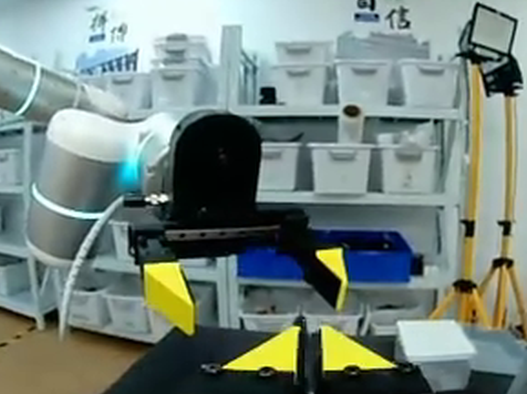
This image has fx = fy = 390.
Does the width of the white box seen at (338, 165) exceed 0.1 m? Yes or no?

yes

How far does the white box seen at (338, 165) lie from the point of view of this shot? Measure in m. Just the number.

1.74

